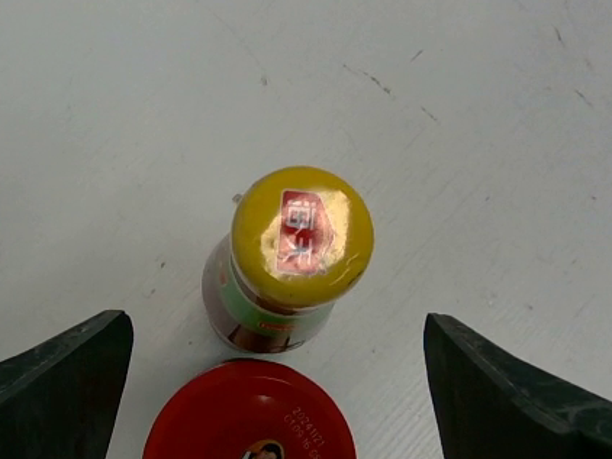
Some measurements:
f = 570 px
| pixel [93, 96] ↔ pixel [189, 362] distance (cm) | 16.0 |
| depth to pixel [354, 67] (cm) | 35.1 |
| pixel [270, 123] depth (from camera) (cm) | 33.5 |
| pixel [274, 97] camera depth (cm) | 33.9 |
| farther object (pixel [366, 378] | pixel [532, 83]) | pixel [532, 83] |
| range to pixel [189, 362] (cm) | 29.9 |
